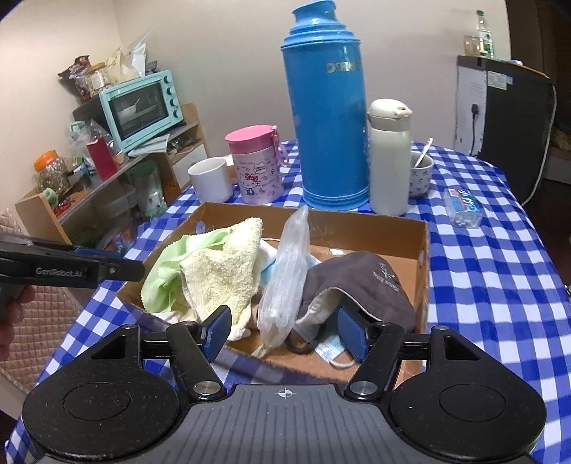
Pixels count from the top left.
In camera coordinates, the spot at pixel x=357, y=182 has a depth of 435 millimeters.
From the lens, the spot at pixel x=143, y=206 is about 1125 millimeters away.
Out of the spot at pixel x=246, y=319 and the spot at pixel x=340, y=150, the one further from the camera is the spot at pixel x=340, y=150.
